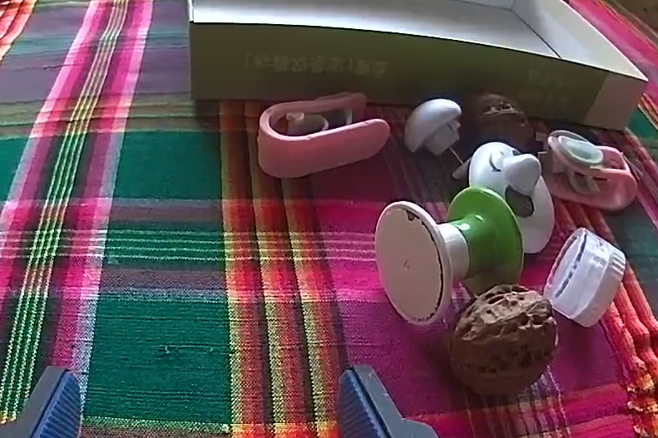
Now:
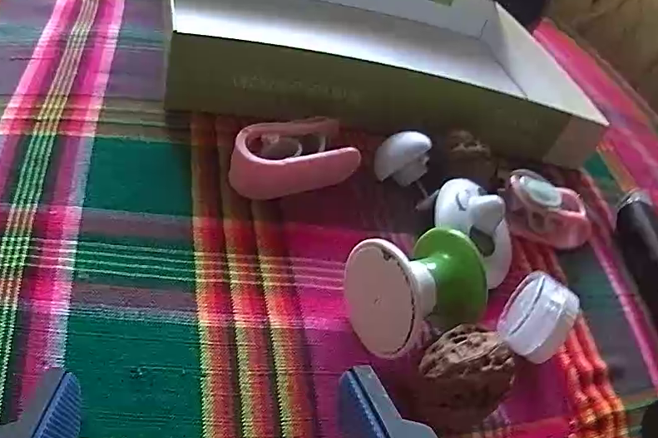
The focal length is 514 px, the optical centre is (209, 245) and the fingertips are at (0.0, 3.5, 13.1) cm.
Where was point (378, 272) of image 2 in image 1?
[405, 234]
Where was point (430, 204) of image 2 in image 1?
[465, 169]
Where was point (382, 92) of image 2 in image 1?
[407, 63]
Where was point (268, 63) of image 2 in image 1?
[287, 43]
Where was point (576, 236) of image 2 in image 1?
[622, 195]
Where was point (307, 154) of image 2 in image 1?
[333, 128]
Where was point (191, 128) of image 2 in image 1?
[220, 115]
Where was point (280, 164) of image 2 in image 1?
[305, 139]
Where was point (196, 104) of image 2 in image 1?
[222, 91]
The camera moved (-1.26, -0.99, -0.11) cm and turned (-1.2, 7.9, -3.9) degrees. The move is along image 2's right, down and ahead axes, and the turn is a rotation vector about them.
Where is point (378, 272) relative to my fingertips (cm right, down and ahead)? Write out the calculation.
Same point in image 1: (405, 234)
Lens distortion: small
With the camera's turn undone = (405, 234) rotated by (1.2, -7.9, 3.9) degrees = (328, 234)
Shift in x = 328 − 378 = -50 px
Pixels from centre = 328 − 209 = 119 px
Depth = (focal length × move right − pixels from centre × move ahead) ÷ shift = (514 × (-1.26) − 119 × (-0.11)) ÷ (-50) = (-647.64 − (-13.09)) ÷ (-50) = -634.55 ÷ (-50) = 12.7 cm
Right of the camera ≈ 4.4 cm
Down from the camera ≈ 0.7 cm
Offset = (right, down, depth) − fingertips = (4.4, 0.7, 12.7) − (0.0, 3.5, 13.1) = (4.4, -2.8, -0.4) cm
Between the fingers? no
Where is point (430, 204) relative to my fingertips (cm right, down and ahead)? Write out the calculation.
Same point in image 1: (465, 169)
Lens distortion: too large to triangulate
Depth ≈ 18.3 cm
Right of the camera ≈ 8.5 cm
Down from the camera ≈ -1.6 cm
Offset = (right, down, depth) − fingertips = (8.5, -1.6, 18.3) − (0.0, 3.5, 13.1) = (8.5, -5.1, 5.2) cm
Between the fingers? no
